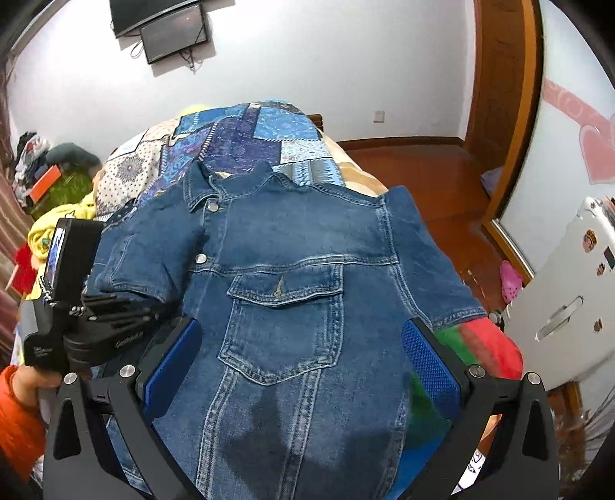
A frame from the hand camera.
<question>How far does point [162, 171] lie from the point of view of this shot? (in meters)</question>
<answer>Roughly 0.611 m</answer>
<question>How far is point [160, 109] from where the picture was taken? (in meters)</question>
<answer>Roughly 1.124 m</answer>
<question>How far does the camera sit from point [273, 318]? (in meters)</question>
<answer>Roughly 0.238 m</answer>
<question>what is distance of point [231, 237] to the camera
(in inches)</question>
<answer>Roughly 13.1 in</answer>
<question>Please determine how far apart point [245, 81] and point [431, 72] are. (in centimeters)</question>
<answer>Roughly 133.7 cm</answer>
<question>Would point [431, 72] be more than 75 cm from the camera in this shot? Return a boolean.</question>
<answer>True</answer>
